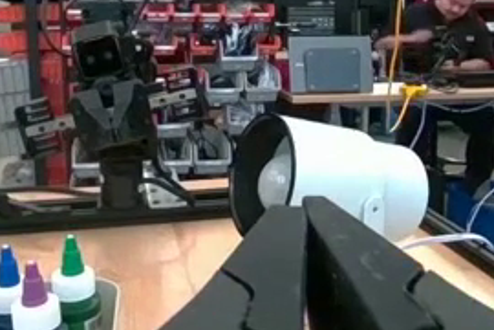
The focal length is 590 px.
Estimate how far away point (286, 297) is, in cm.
6.7
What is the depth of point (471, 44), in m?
3.075
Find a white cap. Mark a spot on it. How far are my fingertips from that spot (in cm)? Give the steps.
Where the fingertips would meet: at (303, 217), depth ~ 10.9 cm
White cap: at (35, 318), depth ~ 33.1 cm
Forward = object depth - fingertip depth = 33.1 - 10.9 = 22.2 cm
Right of the fingertips ~ -12.8 cm
Down from the fingertips ~ 9.5 cm
Straight-line distance = sqrt(forward**2 + right**2 + down**2) = sqrt(22.2**2 + (-12.8)**2 + 9.5**2) = 27.3 cm
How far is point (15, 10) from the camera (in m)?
2.582
